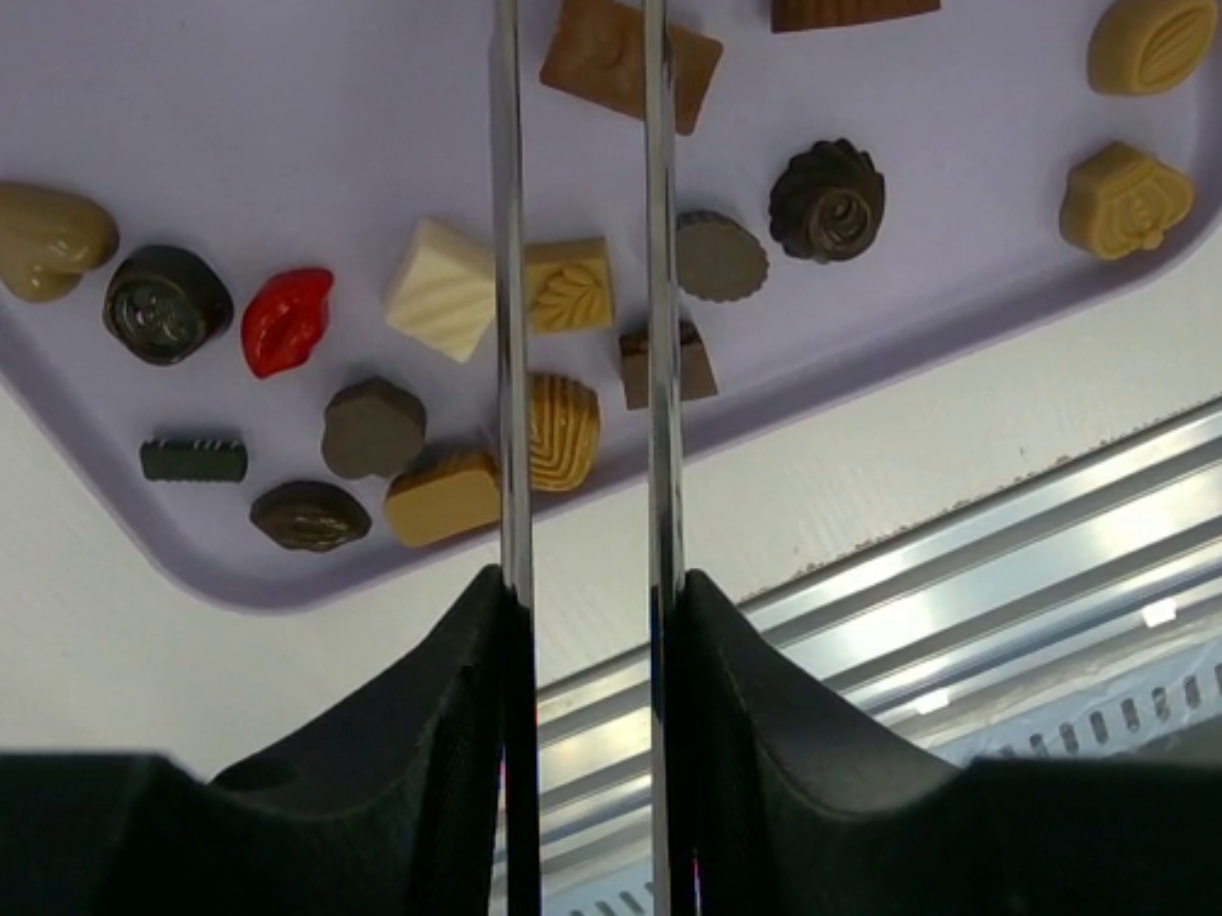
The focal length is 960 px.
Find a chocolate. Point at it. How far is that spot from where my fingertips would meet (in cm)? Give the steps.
Where the fingertips would meet: pixel (592, 596), depth ≈ 14.9 cm
Chocolate: pixel (832, 193), depth ≈ 22.2 cm
Forward = object depth − fingertip depth = 22.2 − 14.9 = 7.3 cm
Right of the fingertips ≈ 5.4 cm
Down from the fingertips ≈ -8.5 cm
Total distance = √(forward² + right² + down²) = √(7.3² + 5.4² + (-8.5)²) = 12.4 cm
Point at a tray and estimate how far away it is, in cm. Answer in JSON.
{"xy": [241, 66], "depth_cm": 21.5}
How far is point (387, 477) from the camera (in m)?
0.266
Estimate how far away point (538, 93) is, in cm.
22.1
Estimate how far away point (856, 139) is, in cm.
23.1
